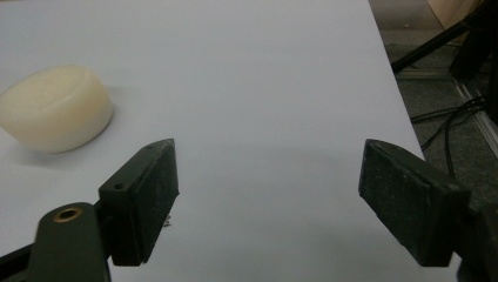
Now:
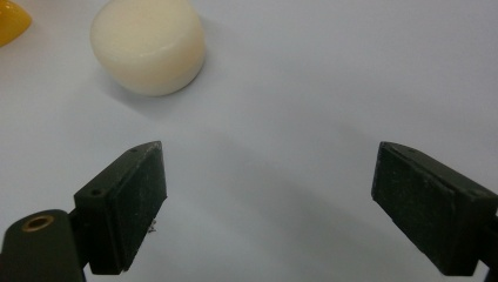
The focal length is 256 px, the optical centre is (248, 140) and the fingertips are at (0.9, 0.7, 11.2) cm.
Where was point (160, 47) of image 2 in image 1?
[60, 100]
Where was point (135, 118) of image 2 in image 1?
[49, 173]
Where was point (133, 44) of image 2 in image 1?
[35, 103]
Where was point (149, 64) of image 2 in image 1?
[51, 115]
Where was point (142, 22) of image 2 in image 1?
[44, 88]
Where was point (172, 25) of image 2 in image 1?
[71, 83]
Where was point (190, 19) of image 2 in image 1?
[88, 76]
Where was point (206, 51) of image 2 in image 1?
[112, 106]
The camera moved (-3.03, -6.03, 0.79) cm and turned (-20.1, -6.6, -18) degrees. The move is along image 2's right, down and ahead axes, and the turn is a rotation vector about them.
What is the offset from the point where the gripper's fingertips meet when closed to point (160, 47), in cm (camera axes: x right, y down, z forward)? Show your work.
Match in image 1: (60, 100)
Lens distortion: small
With the camera's turn undone = (60, 100) rotated by (20.1, 6.6, 18) degrees = (113, -54)
Disparity in y = -54 - 47 = -101 px
Pixels from centre = -54 - 140 = -194 px
Depth = (focal length * move down - pixels from centre * move ahead) / disparity = (256 * (-6.03) - (-194) * 0.79) / (-101) = (-1543.68 - (-153.26)) / (-101) = -1390.42 / (-101) = 13.8 cm
Right of the camera = (x - centre x) * depth / focal length = (160 - 248) * 13.8 / 256 = -4.7 cm
Down from the camera = (y - centre y) * depth / focal length = (47 - 140) * 13.8 / 256 = -5.0 cm
Offset = (right, down, depth) - fingertips = (-4.7, -5.0, 13.8) - (0.9, 0.7, 11.2) = (-5.6, -5.7, 2.6) cm
Between the fingers? no
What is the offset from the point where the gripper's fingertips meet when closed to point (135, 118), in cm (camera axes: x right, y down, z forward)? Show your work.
Match in image 1: (49, 173)
Lens distortion: small
With the camera's turn undone = (49, 173) rotated by (20.1, 6.6, 18) degrees = (96, 26)
Disparity in y = 26 - 118 = -92 px
Pixels from centre = 26 - 140 = -114 px
Depth = (focal length * move down - pixels from centre * move ahead) / disparity = (256 * (-6.03) - (-114) * 0.79) / (-92) = (-1543.68 - (-90.06)) / (-92) = -1453.62 / (-92) = 15.8 cm
Right of the camera = (x - centre x) * depth / focal length = (135 - 248) * 15.8 / 256 = -7.0 cm
Down from the camera = (y - centre y) * depth / focal length = (118 - 140) * 15.8 / 256 = -1.4 cm
Offset = (right, down, depth) - fingertips = (-7.0, -1.4, 15.8) - (0.9, 0.7, 11.2) = (-7.9, -2.1, 4.6) cm
Between the fingers? no
